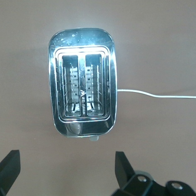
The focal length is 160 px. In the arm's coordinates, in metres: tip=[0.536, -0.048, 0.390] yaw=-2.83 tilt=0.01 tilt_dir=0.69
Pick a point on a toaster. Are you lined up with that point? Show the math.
Toaster: pixel (82, 93)
Where the gripper would land: (74, 110)
Error right in the image ≈ 0.017 m
Error up in the image ≈ 0.040 m
Image right, in the arm's axes = (cos(yaw), sin(yaw)) = (cos(-2.83), sin(-2.83)) = (-0.952, -0.307)
Image up, in the arm's axes = (-sin(yaw), cos(yaw)) = (0.307, -0.952)
Move = error right * image right + error up * image up = 0.017 * (-0.952, -0.307) + 0.040 * (0.307, -0.952) = (-0.004, -0.043) m
Goal = tip + move = (0.536, -0.048) + (-0.004, -0.043) = (0.532, -0.091) m
Length of the move = sqrt((-0.004)^2 + (-0.043)^2) = 0.043 m
Lined up (within 0.02 m)? 0.043 >= 0.02, so no
